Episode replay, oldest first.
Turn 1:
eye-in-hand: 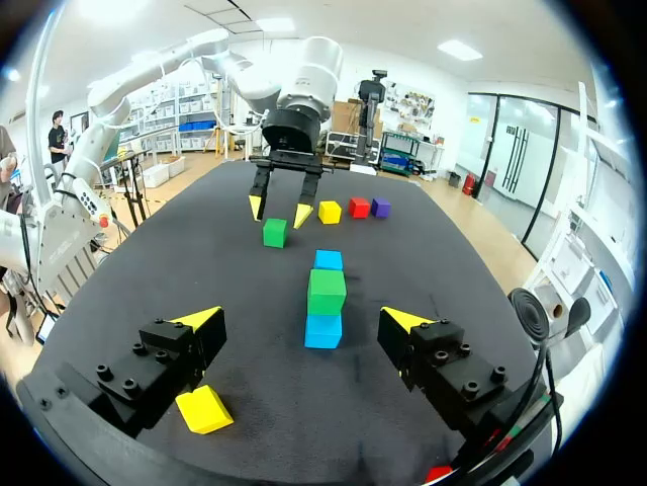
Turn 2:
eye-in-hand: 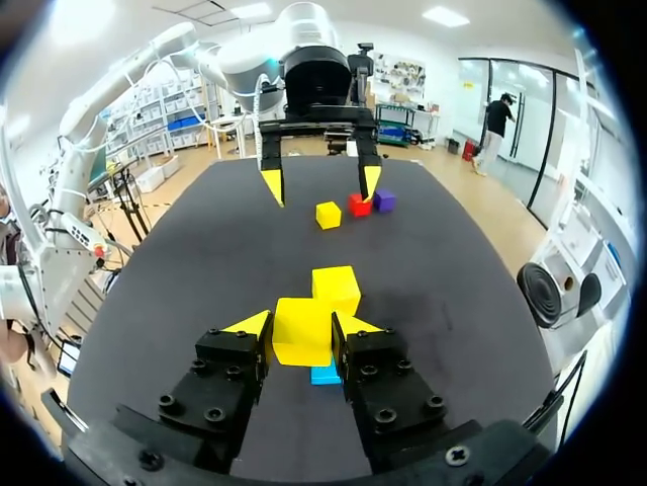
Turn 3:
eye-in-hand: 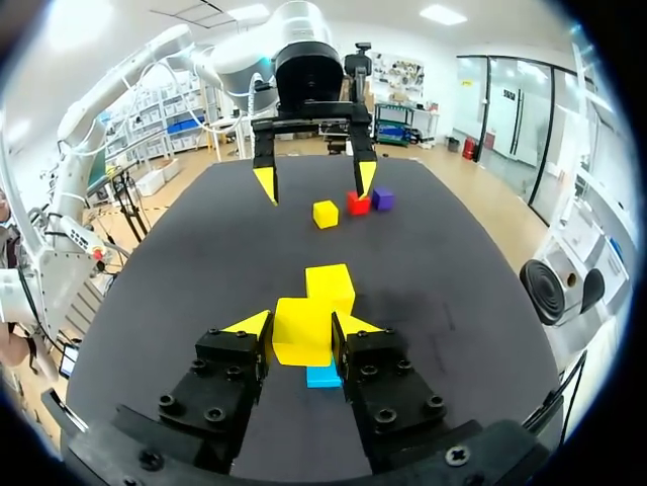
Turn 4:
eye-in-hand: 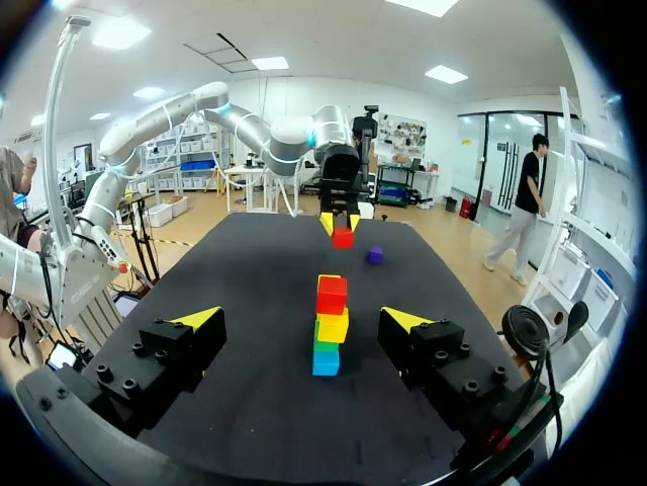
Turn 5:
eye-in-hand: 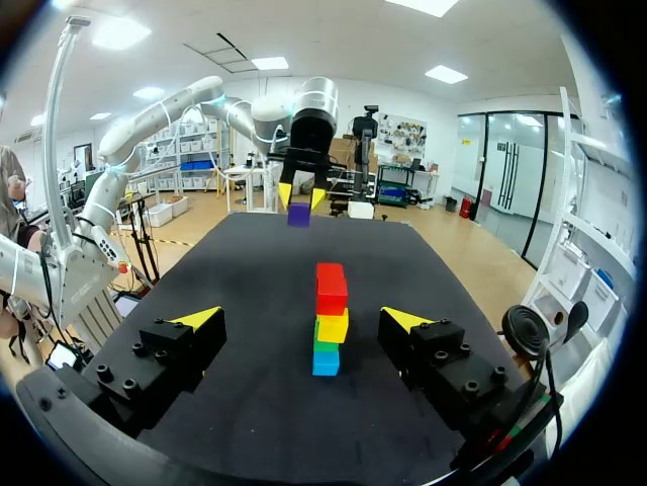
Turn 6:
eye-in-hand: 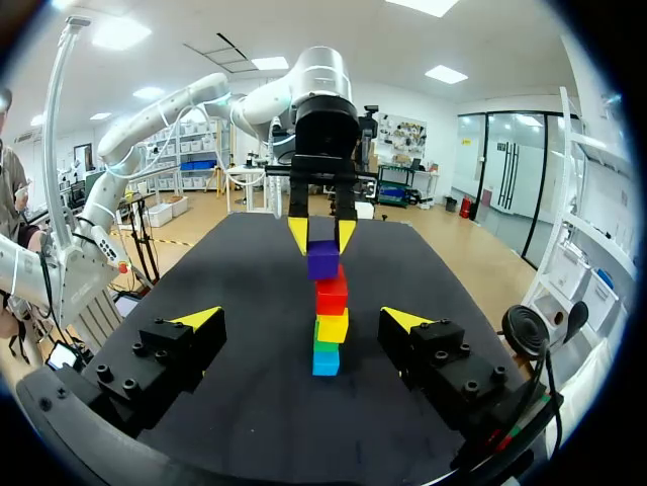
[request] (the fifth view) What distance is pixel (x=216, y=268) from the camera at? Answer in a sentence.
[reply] Pixel (x=216, y=268) sits about 17.1 in away.
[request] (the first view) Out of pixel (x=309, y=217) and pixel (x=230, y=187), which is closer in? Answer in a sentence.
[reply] Pixel (x=309, y=217) is nearer.
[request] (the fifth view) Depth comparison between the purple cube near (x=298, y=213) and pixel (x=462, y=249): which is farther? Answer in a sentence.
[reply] The farther one is pixel (x=462, y=249).
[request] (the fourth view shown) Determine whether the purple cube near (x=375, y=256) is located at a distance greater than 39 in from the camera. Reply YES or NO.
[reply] NO.
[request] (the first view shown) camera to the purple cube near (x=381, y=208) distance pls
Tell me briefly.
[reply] Depth: 16.4 in.
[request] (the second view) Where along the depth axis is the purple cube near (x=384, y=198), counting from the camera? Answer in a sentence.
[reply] That's 14.5 in.
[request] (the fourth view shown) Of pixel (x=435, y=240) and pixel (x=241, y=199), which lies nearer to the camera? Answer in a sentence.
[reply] Pixel (x=435, y=240) is nearer the lens.
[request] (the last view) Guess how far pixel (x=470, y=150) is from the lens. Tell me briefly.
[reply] Roughly 134.2 in.
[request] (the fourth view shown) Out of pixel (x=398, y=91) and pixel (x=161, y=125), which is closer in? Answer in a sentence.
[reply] That's pixel (x=161, y=125).
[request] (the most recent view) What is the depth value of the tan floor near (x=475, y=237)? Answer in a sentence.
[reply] It's roughly 105.3 in from the lens.
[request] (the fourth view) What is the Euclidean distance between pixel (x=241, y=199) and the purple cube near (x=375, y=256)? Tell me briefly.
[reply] roughly 141.3 in
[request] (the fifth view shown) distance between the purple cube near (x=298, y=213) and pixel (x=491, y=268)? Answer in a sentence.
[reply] I'd say 106.5 in.
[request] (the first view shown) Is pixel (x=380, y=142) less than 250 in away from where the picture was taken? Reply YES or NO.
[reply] YES.
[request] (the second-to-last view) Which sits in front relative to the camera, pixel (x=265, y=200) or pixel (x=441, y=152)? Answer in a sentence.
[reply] Pixel (x=265, y=200) is nearer the lens.
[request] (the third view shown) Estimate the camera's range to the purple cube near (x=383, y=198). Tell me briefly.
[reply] 14.4 in from the camera.
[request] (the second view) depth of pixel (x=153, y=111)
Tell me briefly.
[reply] Close to 126.0 in.
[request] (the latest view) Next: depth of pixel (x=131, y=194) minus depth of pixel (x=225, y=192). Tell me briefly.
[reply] Close to -120.4 in.
